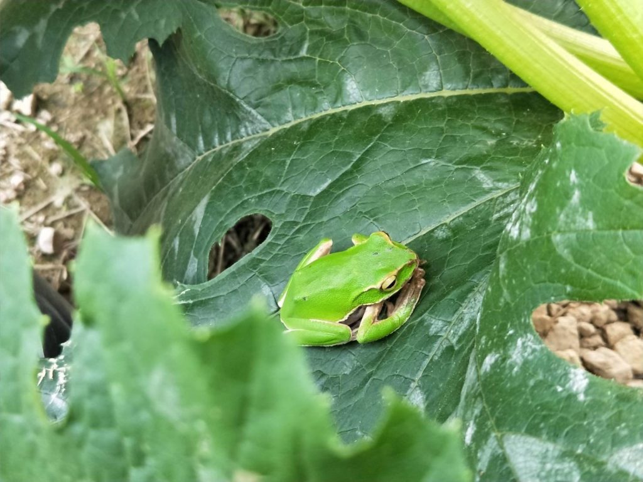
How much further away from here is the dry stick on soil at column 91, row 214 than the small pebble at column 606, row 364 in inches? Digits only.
3.8

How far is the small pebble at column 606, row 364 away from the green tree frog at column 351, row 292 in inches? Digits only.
3.3

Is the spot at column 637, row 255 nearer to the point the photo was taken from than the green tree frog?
Yes

